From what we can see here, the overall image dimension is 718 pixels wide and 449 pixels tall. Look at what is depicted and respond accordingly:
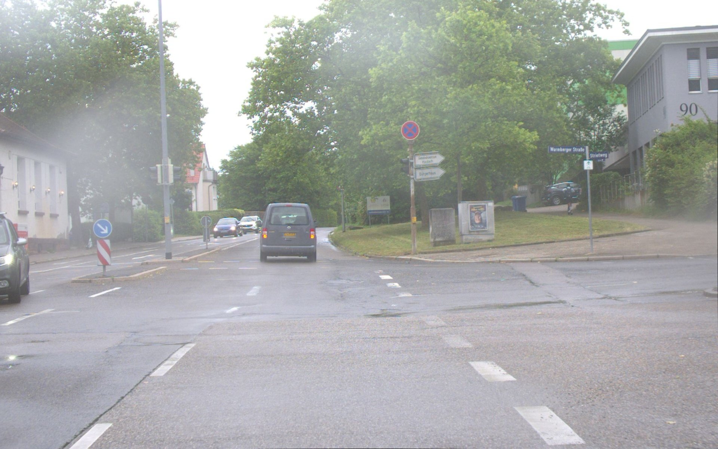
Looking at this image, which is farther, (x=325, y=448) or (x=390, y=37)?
(x=390, y=37)

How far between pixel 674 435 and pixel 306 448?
2.48m

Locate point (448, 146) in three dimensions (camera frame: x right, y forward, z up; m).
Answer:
(3.47, 48.22, 2.75)

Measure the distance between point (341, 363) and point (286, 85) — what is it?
4870 cm

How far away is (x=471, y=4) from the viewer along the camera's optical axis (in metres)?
56.7

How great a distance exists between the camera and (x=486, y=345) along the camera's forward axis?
14.5 m

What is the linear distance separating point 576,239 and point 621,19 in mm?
33724

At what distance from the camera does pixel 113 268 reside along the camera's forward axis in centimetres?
2934

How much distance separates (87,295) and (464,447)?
62.6ft

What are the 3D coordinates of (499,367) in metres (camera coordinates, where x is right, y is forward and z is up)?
(1.40, 12.51, -1.43)

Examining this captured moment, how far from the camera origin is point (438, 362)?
517 inches

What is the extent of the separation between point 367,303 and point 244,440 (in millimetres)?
13728

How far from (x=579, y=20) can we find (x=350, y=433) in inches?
2658

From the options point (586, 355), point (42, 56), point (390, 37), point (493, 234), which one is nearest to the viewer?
point (586, 355)

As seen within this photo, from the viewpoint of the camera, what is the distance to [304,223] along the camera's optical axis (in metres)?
38.7

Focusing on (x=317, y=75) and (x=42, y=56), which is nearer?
(x=317, y=75)

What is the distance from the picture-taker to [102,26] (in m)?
72.6

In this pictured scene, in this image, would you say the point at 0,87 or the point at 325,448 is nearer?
the point at 325,448

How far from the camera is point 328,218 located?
1519 inches

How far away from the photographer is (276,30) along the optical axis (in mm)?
61453

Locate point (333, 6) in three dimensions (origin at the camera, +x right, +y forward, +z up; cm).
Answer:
(-110, 6234, 1032)

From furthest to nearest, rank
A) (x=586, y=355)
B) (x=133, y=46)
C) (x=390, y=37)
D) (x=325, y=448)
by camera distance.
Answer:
(x=133, y=46), (x=390, y=37), (x=586, y=355), (x=325, y=448)

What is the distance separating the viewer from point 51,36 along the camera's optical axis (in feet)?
241
